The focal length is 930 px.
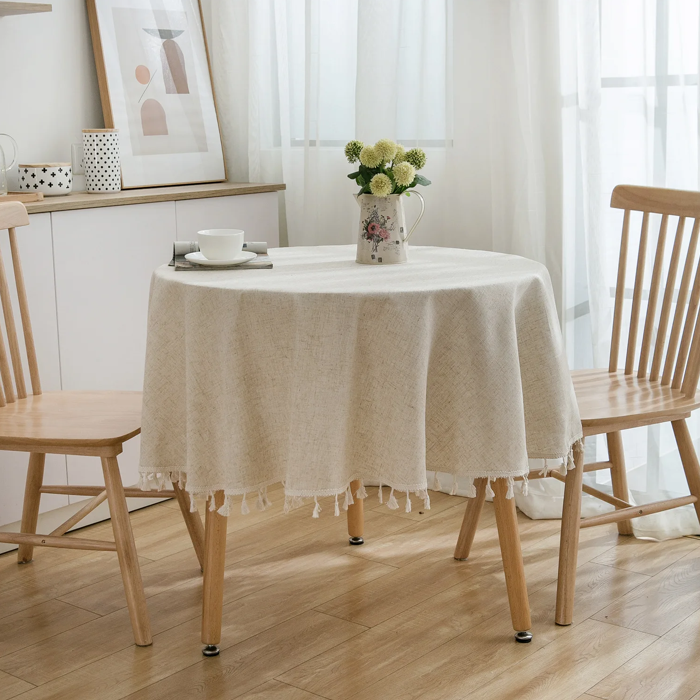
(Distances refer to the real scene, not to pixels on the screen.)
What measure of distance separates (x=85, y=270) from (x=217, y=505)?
3.30ft

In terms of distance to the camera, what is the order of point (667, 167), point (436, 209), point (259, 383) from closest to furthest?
point (259, 383)
point (667, 167)
point (436, 209)

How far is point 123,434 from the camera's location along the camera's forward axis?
6.32 ft

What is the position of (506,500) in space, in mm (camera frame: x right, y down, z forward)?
(318, 305, 1880)

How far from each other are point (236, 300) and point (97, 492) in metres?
0.77

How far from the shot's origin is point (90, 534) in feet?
8.60

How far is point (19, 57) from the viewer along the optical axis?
2760 millimetres

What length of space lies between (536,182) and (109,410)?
1.34m

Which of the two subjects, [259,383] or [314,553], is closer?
[259,383]

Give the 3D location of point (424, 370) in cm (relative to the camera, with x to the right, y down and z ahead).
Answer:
(14, 4, 173)

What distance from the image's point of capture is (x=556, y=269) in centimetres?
266

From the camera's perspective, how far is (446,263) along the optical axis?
207cm

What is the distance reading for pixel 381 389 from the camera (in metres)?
1.73

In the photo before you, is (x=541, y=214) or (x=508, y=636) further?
(x=541, y=214)

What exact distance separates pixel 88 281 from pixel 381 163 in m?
1.01

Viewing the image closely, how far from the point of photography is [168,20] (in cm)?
308

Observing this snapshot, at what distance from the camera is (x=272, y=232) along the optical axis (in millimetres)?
3107

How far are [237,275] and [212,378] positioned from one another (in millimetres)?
249

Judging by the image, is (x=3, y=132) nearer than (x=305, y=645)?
No

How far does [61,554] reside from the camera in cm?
248

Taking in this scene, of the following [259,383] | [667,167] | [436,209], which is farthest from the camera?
[436,209]

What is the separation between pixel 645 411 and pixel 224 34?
2045 mm

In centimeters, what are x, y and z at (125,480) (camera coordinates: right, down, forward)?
(-67, 39, 275)
